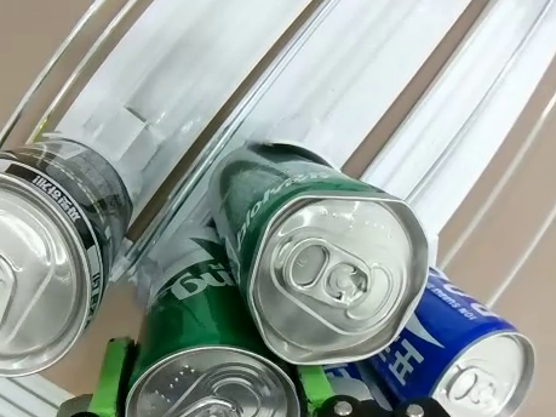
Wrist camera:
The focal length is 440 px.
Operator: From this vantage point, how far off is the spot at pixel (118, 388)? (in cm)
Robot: ~10.4 cm
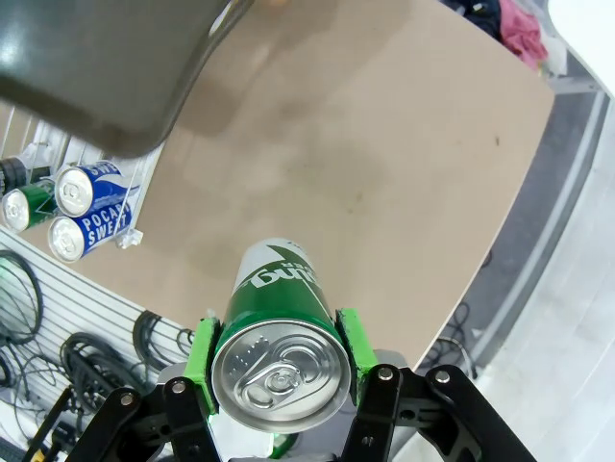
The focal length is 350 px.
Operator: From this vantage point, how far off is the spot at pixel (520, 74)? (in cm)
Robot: ~42.7 cm
